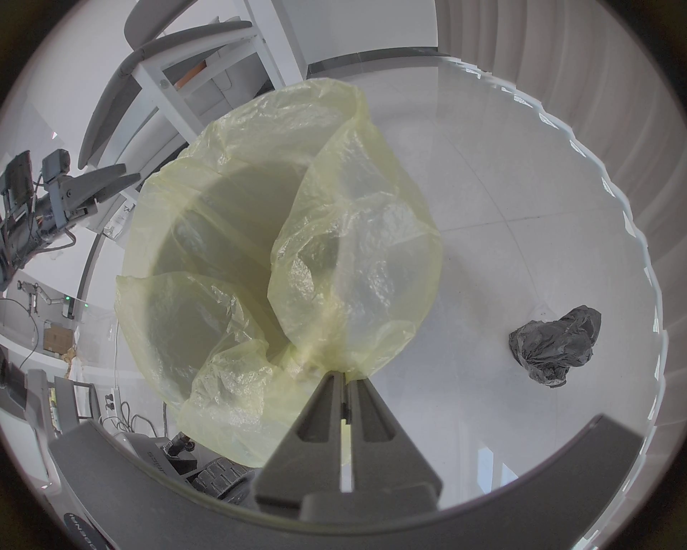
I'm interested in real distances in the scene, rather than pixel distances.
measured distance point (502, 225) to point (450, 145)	28.9 cm
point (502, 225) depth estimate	31.0 cm
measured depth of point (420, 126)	47.6 cm
